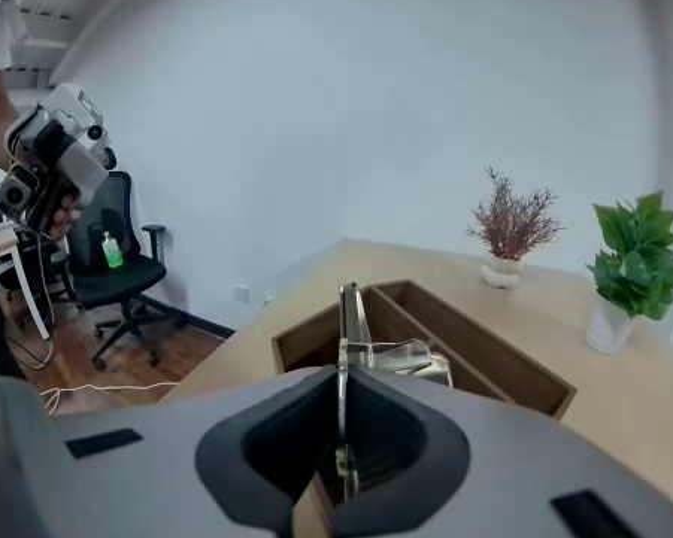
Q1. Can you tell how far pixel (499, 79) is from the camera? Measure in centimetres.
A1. 50.6 cm.

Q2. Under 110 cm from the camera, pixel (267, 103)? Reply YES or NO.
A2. YES.

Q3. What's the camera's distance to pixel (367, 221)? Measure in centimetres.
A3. 82.9 cm.

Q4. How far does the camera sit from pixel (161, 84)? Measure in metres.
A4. 0.851 m.

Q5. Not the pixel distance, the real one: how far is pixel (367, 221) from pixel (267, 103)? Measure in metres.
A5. 0.642 m.

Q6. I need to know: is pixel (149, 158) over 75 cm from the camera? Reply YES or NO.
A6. YES.

